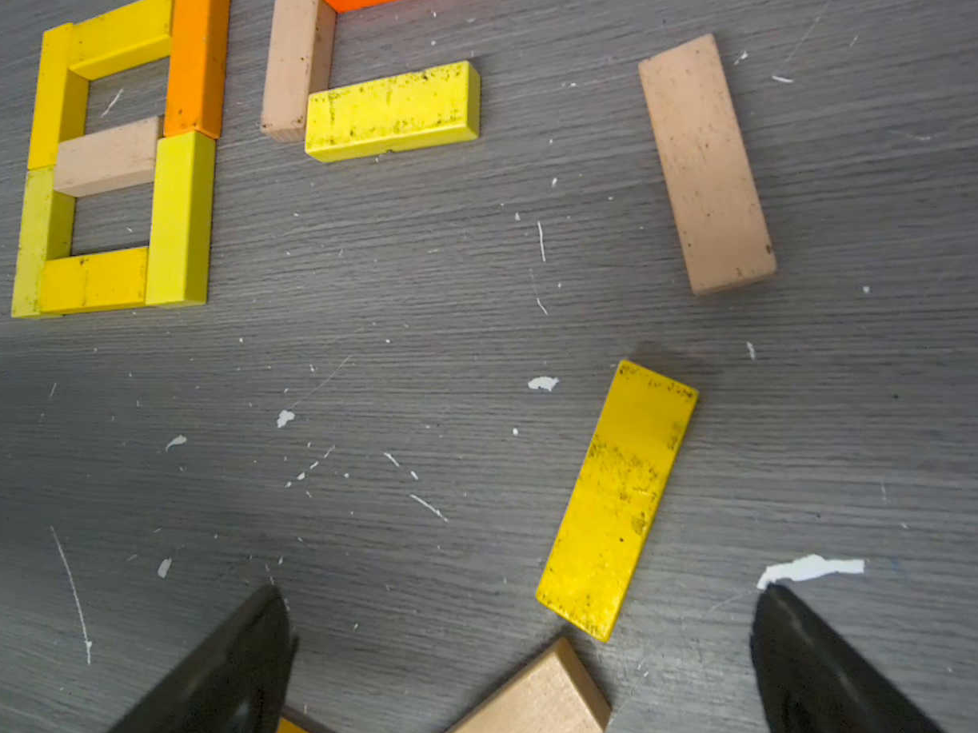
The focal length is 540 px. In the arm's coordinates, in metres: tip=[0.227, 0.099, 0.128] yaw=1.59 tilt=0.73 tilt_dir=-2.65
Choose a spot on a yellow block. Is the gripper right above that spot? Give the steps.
Yellow block: pixel (616, 498)
Spot straight below the gripper: (649, 506)
Offset right in the image ~ -0.012 m
Offset up in the image ~ 0.002 m
Image right, in the arm's axes = (cos(yaw), sin(yaw)) = (cos(1.59), sin(1.59)) = (-0.019, 1.000)
Image up, in the arm's axes = (-sin(yaw), cos(yaw)) = (-1.000, -0.019)
Move = offset right * image right + offset up * image up = -0.012 * (-0.019, 1.000) + 0.002 * (-1.000, -0.019) = (-0.002, -0.012) m
Target = tip + move = (0.227, 0.099) + (-0.002, -0.012) = (0.225, 0.087) m
Distance to move = sqrt((-0.002)**2 + (-0.012)**2) = 0.012 m
Lined up (within 0.02 m)? 0.012 < 0.02, so yes
